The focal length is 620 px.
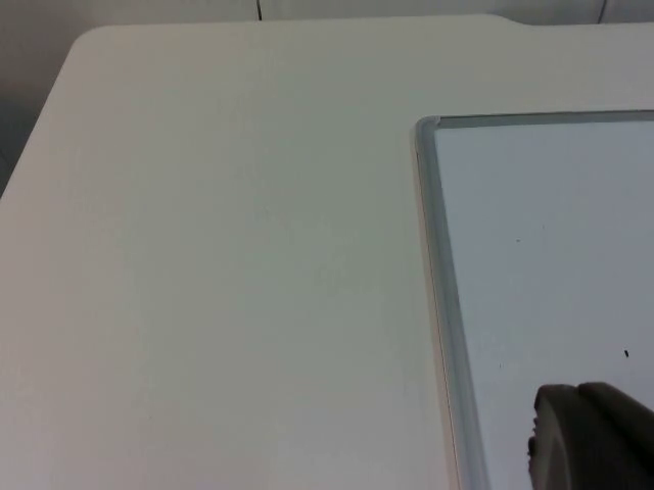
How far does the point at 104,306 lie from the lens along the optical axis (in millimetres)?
462

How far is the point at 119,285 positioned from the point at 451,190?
0.920ft

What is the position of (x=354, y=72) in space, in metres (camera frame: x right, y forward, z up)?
(0.024, 0.658, 0.192)

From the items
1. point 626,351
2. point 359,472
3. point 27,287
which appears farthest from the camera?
point 27,287

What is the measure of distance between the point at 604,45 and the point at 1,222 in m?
0.619

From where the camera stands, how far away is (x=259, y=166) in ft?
1.848

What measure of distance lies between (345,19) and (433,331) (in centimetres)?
44.0

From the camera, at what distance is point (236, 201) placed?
53.4 centimetres

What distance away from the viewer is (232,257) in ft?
1.614

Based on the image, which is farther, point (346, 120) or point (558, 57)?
point (558, 57)

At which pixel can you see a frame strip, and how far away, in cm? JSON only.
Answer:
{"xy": [445, 307], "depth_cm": 45.3}

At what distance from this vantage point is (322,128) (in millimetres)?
598

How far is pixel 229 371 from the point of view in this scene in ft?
1.392

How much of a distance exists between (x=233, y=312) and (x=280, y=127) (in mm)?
221

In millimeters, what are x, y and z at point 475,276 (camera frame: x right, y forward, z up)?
(109, 472, -15)

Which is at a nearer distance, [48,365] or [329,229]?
[48,365]

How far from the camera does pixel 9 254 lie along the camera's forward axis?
498 mm

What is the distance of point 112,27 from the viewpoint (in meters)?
0.735
